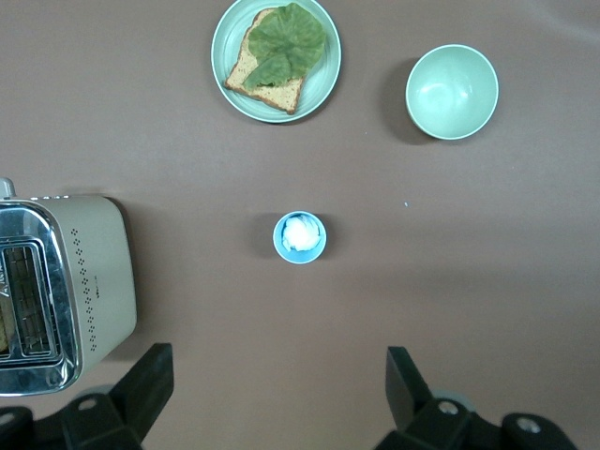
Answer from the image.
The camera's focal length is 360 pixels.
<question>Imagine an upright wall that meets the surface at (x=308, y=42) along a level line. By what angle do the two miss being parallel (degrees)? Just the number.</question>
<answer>86</answer>
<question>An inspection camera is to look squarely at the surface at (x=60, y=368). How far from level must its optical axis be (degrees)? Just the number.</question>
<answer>86</answer>
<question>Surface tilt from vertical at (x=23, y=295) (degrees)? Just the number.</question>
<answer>65</answer>
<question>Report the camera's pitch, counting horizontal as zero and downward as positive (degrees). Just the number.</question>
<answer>84</answer>
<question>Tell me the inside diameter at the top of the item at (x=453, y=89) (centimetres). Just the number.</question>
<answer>13</answer>
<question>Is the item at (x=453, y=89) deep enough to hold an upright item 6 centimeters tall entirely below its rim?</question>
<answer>no</answer>
